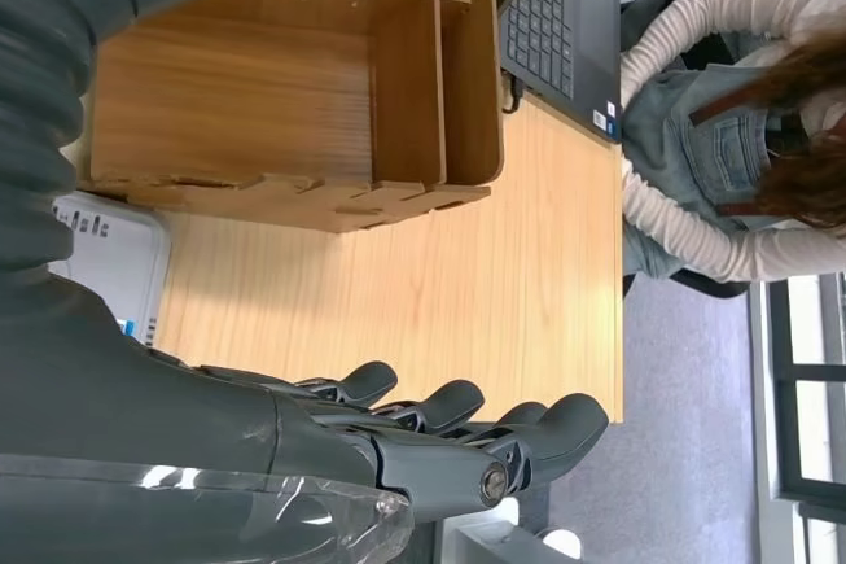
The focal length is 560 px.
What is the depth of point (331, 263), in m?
0.366
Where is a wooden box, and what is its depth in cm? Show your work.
Location: (298, 96)
Edges: (95, 100), (497, 81)
Apparent size = √((497 - 95)² + (100 - 81)²) = 402 px
Real size ≈ 19.6 cm
Distance from the camera = focal length × real size / apparent size = 560 × 19.6 / 402 = 27.3 cm
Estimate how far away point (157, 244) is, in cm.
26.3
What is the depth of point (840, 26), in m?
0.701
